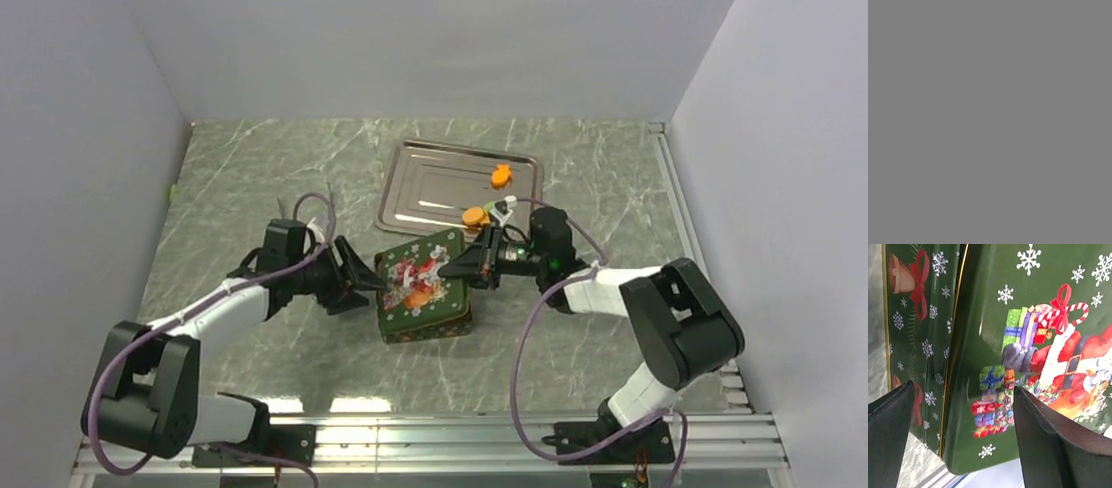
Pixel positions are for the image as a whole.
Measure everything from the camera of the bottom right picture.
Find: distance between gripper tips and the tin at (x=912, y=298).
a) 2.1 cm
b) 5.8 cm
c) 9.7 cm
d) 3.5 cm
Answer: b) 5.8 cm
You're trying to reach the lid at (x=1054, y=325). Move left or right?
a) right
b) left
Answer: a) right
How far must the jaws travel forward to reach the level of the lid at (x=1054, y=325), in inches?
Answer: 1.0 in
